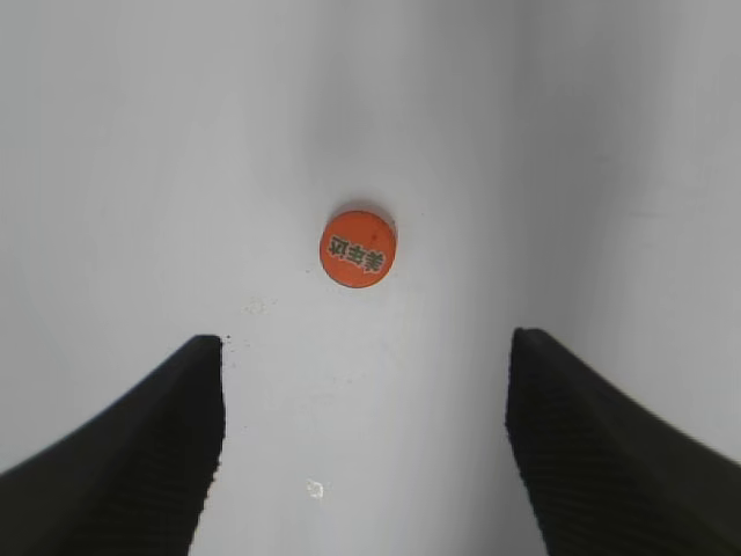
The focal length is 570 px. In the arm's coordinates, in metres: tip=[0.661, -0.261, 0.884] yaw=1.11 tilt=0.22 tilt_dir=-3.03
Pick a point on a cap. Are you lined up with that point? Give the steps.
Cap: at (360, 246)
Spot straight below the gripper: (392, 264)
Offset right in the image ≈ -0.011 m
Offset up in the image ≈ 0.007 m
Image right, in the arm's axes = (cos(yaw), sin(yaw)) = (cos(1.11), sin(1.11)) = (0.445, 0.896)
Image up, in the arm's axes = (-sin(yaw), cos(yaw)) = (-0.896, 0.445)
Move = offset right · image right + offset up · image up = -0.011 · (0.445, 0.896) + 0.007 · (-0.896, 0.445) = (-0.011, -0.007) m
New position = tip + move = (0.661, -0.261) + (-0.011, -0.007) = (0.650, -0.268) m
Length of the move = √((-0.011)² + (-0.007)²) = 0.013 m
Lined up (within 0.02 m)? 0.013 < 0.02, so yes
